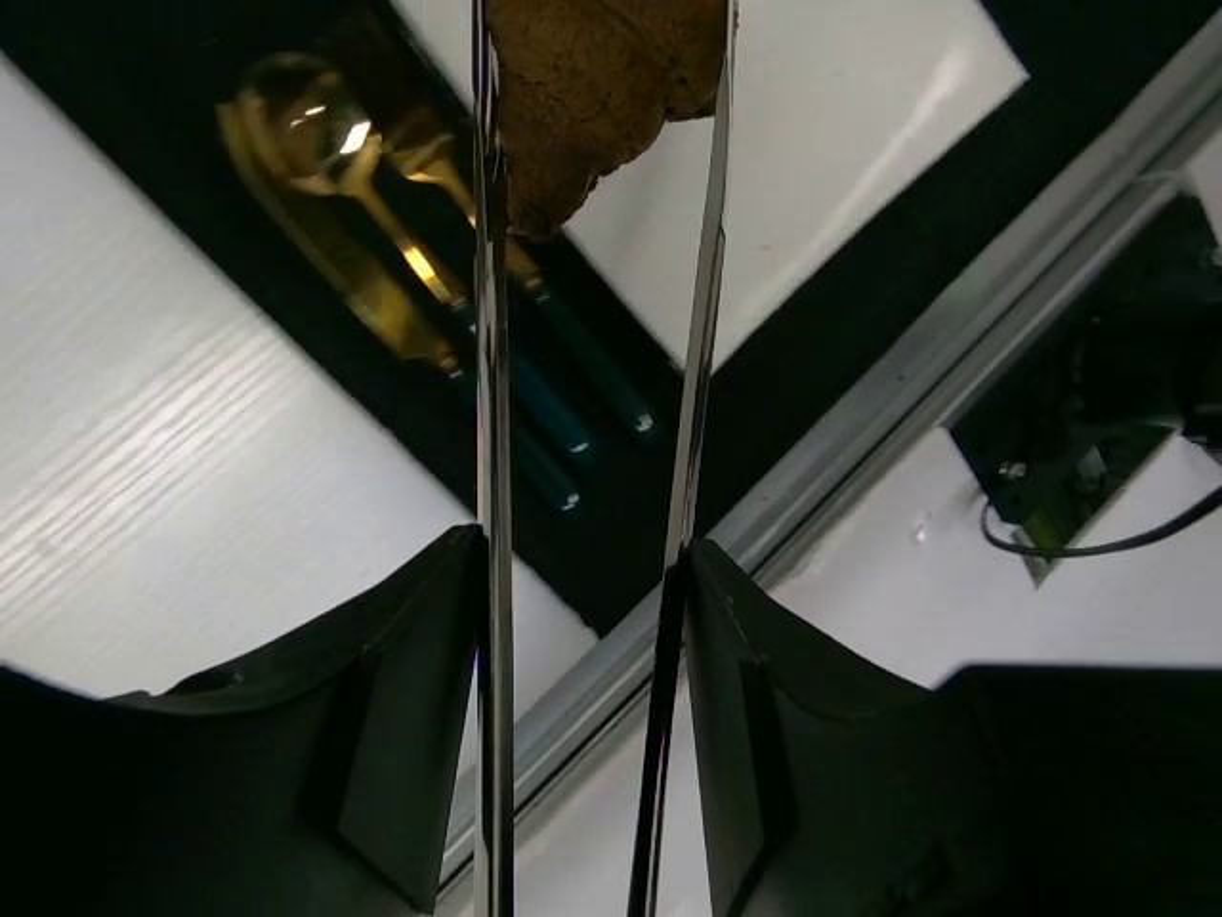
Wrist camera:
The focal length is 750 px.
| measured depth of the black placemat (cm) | 24.4 |
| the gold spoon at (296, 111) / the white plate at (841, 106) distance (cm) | 21.9 |
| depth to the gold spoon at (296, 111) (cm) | 25.5 |
